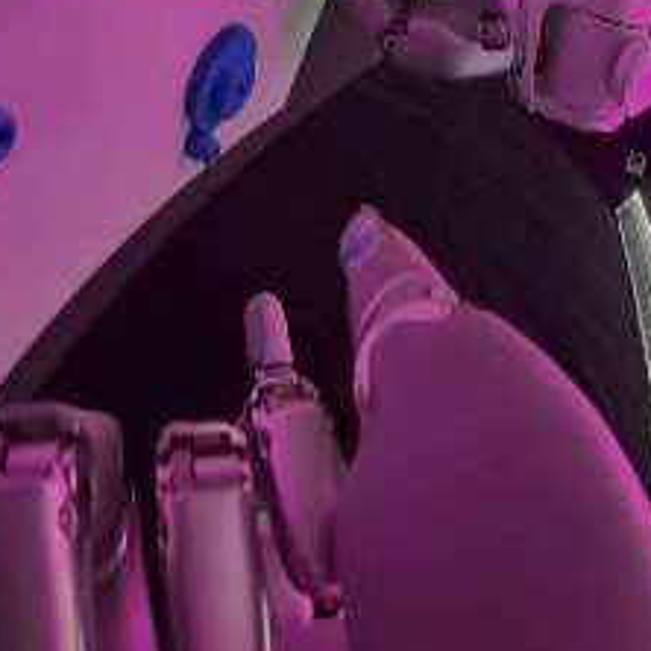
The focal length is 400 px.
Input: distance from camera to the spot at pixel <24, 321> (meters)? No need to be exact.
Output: I'd estimate 0.19 m.
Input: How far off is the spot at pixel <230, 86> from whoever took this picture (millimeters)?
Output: Close to 244 mm.
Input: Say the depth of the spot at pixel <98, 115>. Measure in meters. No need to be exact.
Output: Roughly 0.17 m.
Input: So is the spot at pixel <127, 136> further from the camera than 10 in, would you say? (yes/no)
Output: no
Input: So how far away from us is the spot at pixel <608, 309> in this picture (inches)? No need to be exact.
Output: Estimated at 61 in.
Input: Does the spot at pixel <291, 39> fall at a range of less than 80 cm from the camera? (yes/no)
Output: yes
